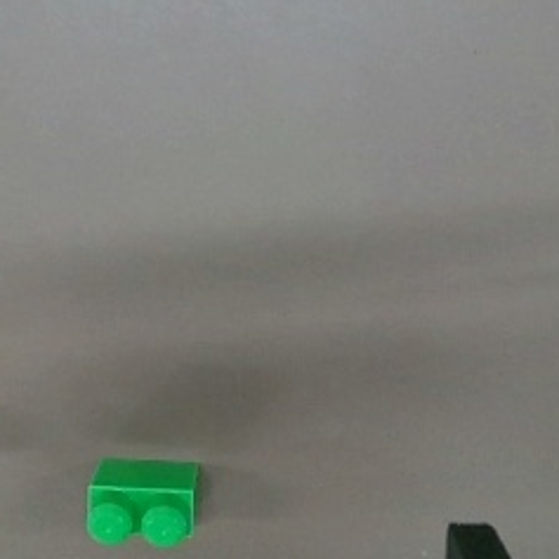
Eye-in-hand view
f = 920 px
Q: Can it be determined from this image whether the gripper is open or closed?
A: No, it cannot be determined.
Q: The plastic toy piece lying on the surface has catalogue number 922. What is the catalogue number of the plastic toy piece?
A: 922
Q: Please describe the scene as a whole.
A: The photograph shows a mostly bare, grey surface with soft, blurred shadows across it. A bright green toy brick lies towards the lower left with two rounded studs facing the bottom of the image. A small part of a dark object, possibly a gripper finger, protrudes from the bottom edge on the right.
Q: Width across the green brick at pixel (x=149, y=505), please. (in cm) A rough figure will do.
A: 6 centimetres
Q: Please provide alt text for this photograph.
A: A green toy brick with two visible studs rests on a plain grey surface, with a dark object at the bottom edge.
